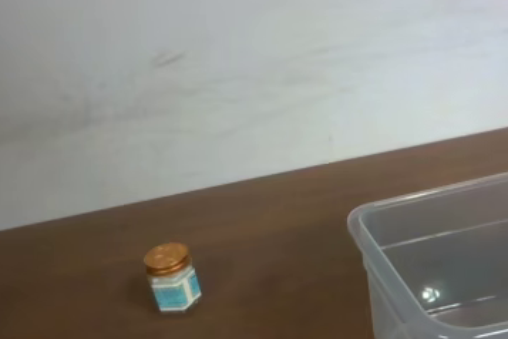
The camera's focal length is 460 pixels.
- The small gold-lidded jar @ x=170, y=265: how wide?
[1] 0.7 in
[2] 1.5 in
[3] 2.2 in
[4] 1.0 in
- [2]
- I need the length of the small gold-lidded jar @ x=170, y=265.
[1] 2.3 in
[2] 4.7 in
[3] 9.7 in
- [1]
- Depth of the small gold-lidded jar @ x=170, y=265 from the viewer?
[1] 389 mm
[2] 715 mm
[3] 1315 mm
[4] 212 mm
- [1]
